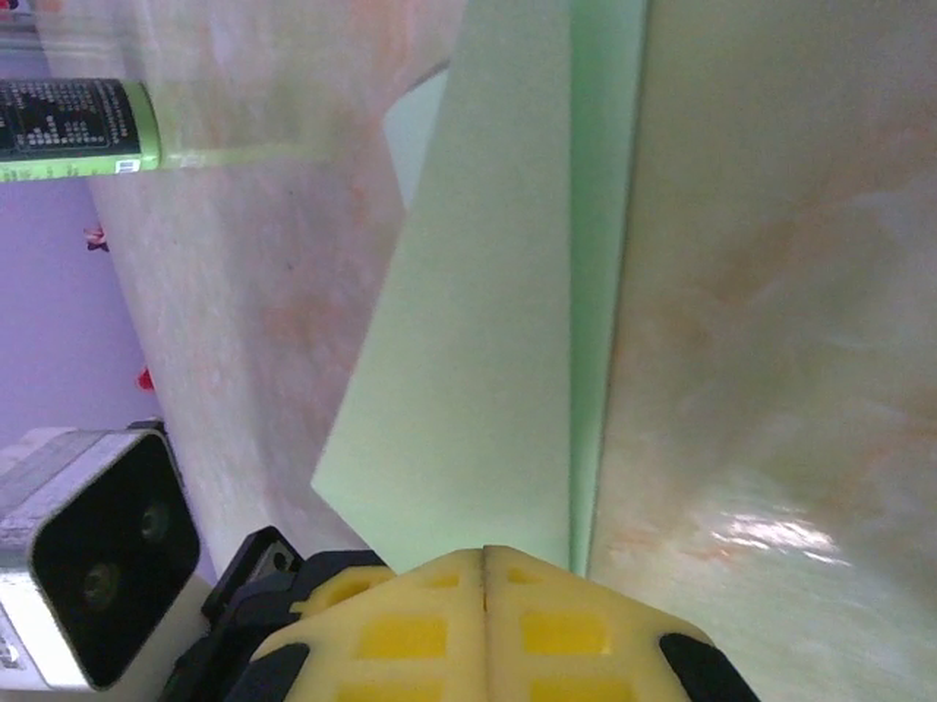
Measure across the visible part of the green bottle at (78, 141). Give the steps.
True span ≈ 4.9 cm
Opposite edges: (75, 79), (81, 176)
Span in the image = √((81 − 75)² + (176 − 79)²) = 97 px
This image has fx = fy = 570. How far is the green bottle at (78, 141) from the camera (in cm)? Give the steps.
Depth = focal length × true span / span in the image = 570 × 4.9 / 97 = 28.8 cm
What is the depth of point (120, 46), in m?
0.334
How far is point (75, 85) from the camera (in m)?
0.297
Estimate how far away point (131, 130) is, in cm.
31.0
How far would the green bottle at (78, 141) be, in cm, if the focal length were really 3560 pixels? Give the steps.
Depth = focal length × true span / span in the image = 3560 × 4.9 / 97 = 179.8 cm
